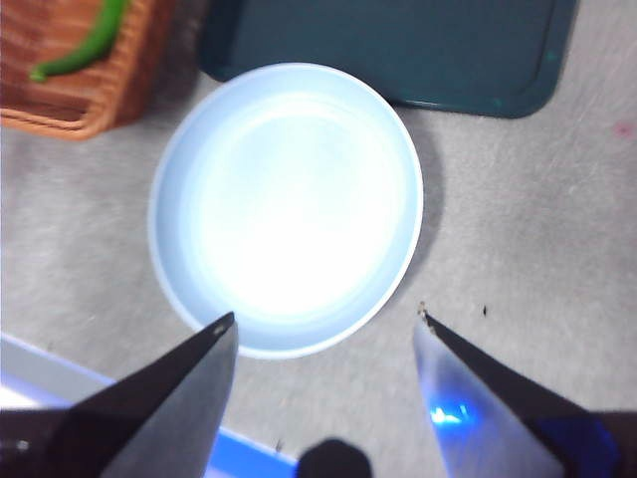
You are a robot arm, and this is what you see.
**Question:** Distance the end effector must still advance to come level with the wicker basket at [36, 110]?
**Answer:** 26.7 centimeters.

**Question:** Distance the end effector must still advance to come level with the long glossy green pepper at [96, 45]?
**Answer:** 31.0 centimeters.

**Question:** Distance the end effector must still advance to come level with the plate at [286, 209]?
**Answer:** 20.7 centimeters.

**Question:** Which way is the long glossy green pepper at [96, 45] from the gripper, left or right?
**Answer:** Going by the photo, left.

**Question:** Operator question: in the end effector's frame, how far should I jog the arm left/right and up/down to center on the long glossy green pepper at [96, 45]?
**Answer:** You'd move 19.5 centimeters left and 8.6 centimeters up.

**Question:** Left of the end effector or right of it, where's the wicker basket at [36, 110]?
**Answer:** left

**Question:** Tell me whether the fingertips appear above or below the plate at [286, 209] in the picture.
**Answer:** In the picture, the fingertips are below the plate at [286, 209].

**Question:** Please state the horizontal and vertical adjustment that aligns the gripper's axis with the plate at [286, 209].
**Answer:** It's 3.0 centimeters left and 2.7 centimeters down in the gripper's frame.

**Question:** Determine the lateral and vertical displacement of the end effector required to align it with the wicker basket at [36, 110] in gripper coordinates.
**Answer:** Shift 23.1 centimeters left and 3.7 centimeters up.

